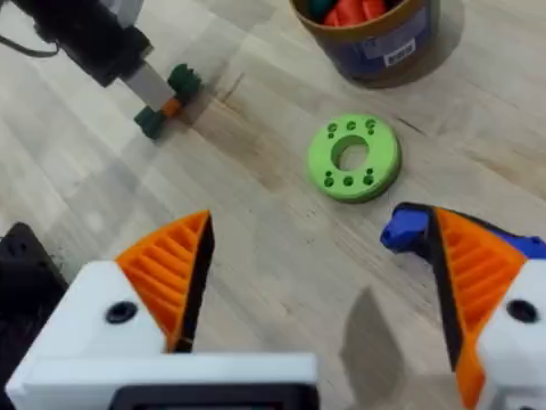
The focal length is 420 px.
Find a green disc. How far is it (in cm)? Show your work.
Location: (353, 186)
Edges: (308, 157), (399, 157)
Size in the image = 399 − 308 = 91 px
Actual size ≈ 8.8 cm
Distance from the camera = focal length × actual size / size in the image = 420 × 8.8 / 91 = 40.6 cm
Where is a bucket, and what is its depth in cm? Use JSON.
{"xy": [375, 49], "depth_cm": 36.8}
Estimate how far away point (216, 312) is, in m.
0.42
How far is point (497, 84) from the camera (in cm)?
38.5
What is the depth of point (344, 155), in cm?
41.6
